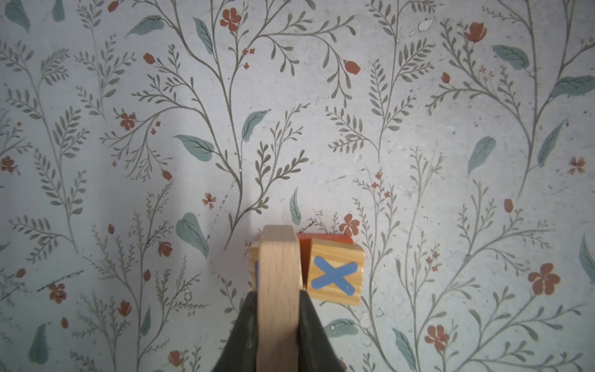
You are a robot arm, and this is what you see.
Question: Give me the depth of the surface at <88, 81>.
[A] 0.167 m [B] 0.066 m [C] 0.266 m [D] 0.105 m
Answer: [A]

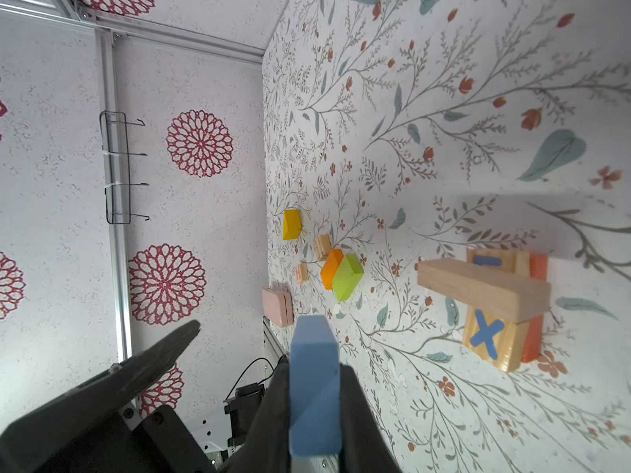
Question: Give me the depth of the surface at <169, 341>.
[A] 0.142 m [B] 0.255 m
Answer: [A]

